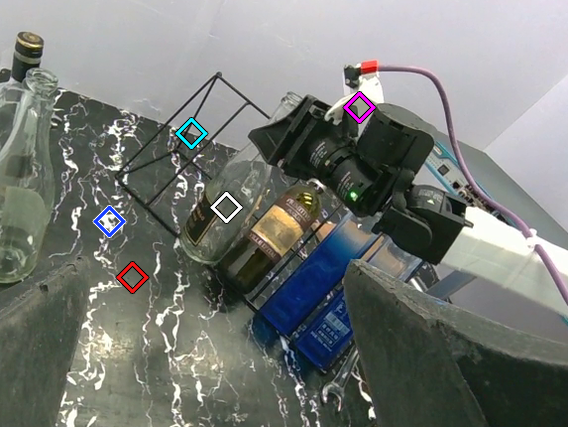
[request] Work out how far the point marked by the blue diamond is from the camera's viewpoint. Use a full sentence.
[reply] The point marked by the blue diamond lies at roughly 688 millimetres from the camera.
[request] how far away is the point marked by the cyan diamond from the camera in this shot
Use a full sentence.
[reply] The distance between the camera and the point marked by the cyan diamond comes out to 1000 millimetres.
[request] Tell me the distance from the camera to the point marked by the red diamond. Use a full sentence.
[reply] The depth of the point marked by the red diamond is 640 millimetres.
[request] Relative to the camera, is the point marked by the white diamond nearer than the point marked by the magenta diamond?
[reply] No
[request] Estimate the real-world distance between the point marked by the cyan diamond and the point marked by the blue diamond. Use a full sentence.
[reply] Taking depth into account, the point marked by the cyan diamond and the point marked by the blue diamond are 380 millimetres apart.
